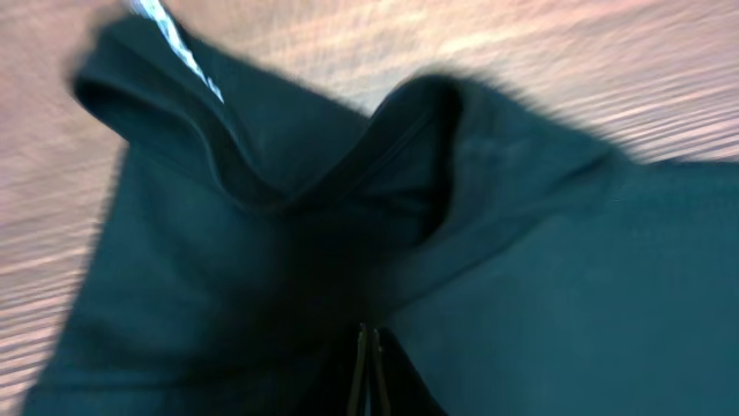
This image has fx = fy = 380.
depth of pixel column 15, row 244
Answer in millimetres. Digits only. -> 126
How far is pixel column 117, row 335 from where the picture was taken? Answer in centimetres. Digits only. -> 12
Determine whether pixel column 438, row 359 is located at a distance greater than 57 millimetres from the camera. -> yes
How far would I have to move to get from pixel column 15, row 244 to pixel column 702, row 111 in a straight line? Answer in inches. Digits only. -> 10
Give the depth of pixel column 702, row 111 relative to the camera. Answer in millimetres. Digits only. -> 136
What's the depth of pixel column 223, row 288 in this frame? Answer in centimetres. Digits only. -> 13
